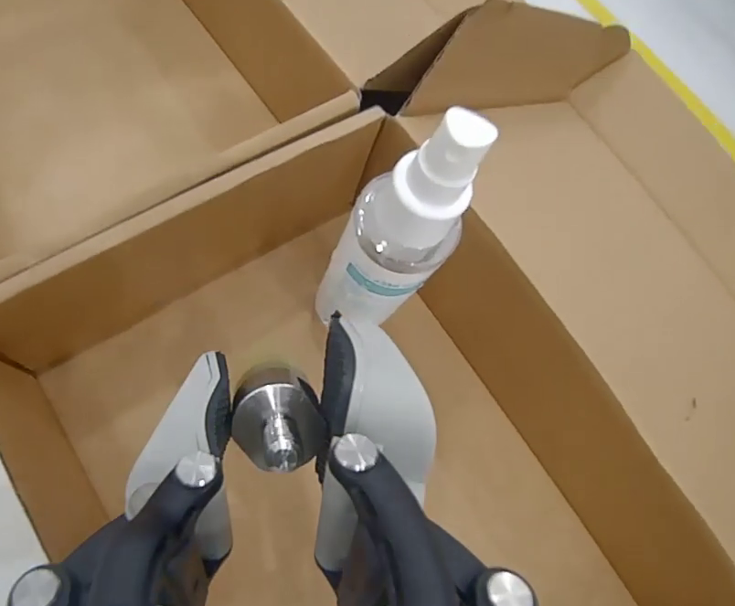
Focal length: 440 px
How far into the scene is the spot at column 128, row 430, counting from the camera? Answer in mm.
195 mm.
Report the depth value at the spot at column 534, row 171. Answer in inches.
10.6 in.
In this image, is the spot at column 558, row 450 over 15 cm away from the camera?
Yes.
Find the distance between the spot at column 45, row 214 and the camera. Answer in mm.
225 mm.
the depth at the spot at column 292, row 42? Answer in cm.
24.2 cm.
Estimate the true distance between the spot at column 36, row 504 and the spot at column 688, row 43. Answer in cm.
225.9 cm.
